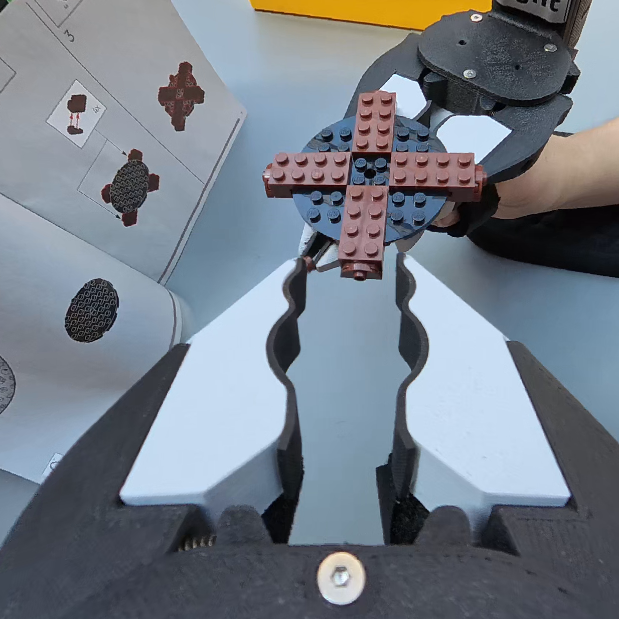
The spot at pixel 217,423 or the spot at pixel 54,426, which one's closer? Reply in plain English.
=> Of the two, the spot at pixel 54,426 and the spot at pixel 217,423, the one nearest the camera is the spot at pixel 217,423.
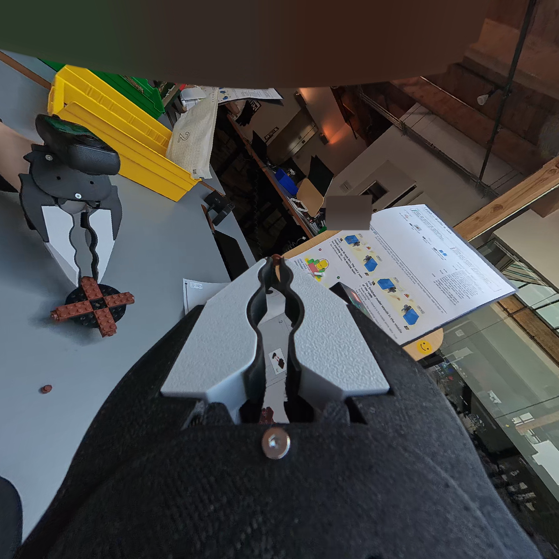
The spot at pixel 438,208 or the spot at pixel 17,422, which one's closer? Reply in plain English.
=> Of the two, the spot at pixel 17,422 and the spot at pixel 438,208, the one nearest the camera is the spot at pixel 17,422.
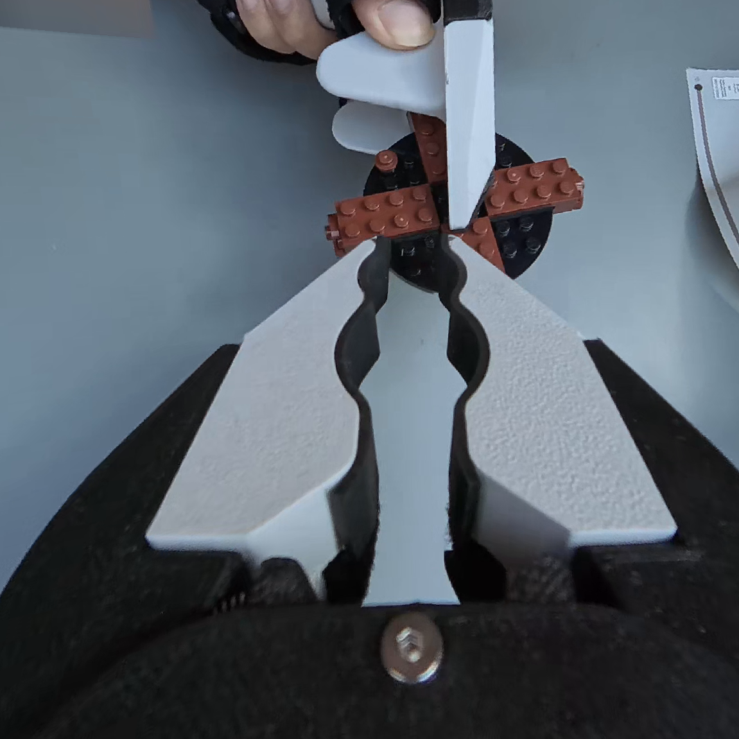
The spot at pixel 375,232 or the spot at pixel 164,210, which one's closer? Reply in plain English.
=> Of the two, the spot at pixel 164,210 and the spot at pixel 375,232, the one nearest the camera is the spot at pixel 375,232.
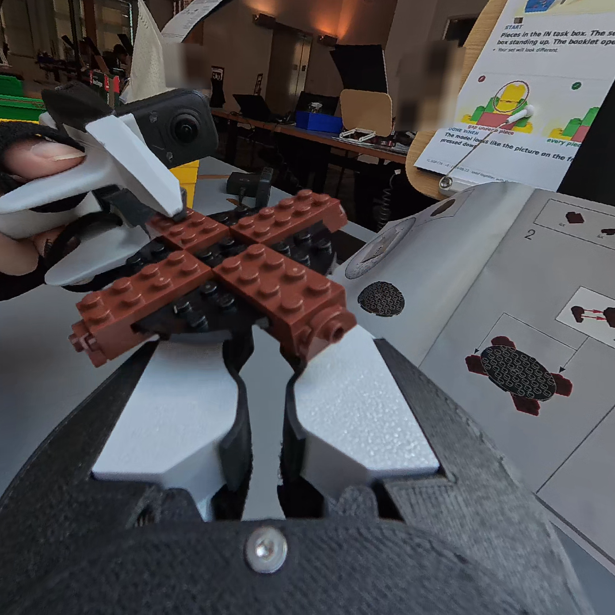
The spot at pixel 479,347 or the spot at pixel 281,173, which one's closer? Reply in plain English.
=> Of the two, the spot at pixel 281,173 and the spot at pixel 479,347, the one nearest the camera is the spot at pixel 479,347.
